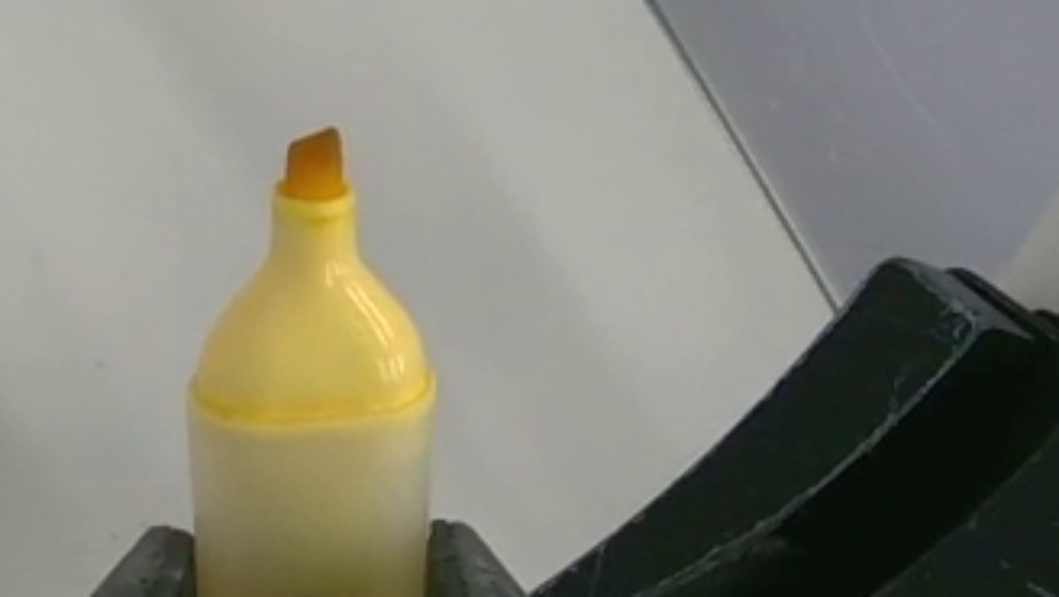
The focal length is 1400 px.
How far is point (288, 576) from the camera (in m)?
0.137
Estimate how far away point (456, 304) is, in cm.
46.7
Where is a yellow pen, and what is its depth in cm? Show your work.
Location: (311, 475)
Edges: (195, 519), (427, 519)
Apparent size = 427 - 195 = 232 px
Real size ~ 2.3 cm
Depth = focal length * real size / apparent size = 1400 * 2.3 / 232 = 13.9 cm
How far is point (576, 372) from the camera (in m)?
0.491
